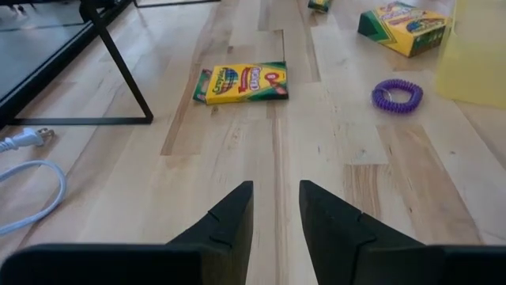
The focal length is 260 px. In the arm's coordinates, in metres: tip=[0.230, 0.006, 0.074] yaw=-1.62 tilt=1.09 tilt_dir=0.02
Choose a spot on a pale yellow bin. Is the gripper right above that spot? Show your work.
Pale yellow bin: at (471, 64)
Where the gripper would land: (285, 262)
Gap right in the image: about 0.187 m
Gap up in the image: about 0.156 m
Image right, in the arm's axes = (cos(yaw), sin(yaw)) = (cos(-1.62), sin(-1.62)) = (-0.049, -0.999)
Image up, in the arm's axes = (-sin(yaw), cos(yaw)) = (0.999, -0.049)
Move = gap right * image right + gap up * image up = 0.187 * (-0.049, -0.999) + 0.156 * (0.999, -0.049) = (0.147, -0.194) m
New position = tip + move = (0.230, 0.006) + (0.147, -0.194) = (0.377, -0.188) m
Distance to move = sqrt(0.147^2 + (-0.194)^2) = 0.243 m
Lined up (within 0.02 m)? 0.243 >= 0.02, so no
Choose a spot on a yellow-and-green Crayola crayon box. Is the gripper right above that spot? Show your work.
Yellow-and-green Crayola crayon box: at (232, 83)
Where the gripper would land: (285, 262)
Gap right in the image: about -0.049 m
Gap up in the image: about 0.209 m
Image right, in the arm's axes = (cos(yaw), sin(yaw)) = (cos(-1.62), sin(-1.62)) = (-0.049, -0.999)
Image up, in the arm's axes = (-sin(yaw), cos(yaw)) = (0.999, -0.049)
Move = gap right * image right + gap up * image up = -0.049 * (-0.049, -0.999) + 0.209 * (0.999, -0.049) = (0.211, 0.039) m
New position = tip + move = (0.230, 0.006) + (0.211, 0.039) = (0.441, 0.045) m
Distance to move = sqrt(0.211^2 + 0.039^2) = 0.215 m
Lined up (within 0.02 m)? 0.215 >= 0.02, so no
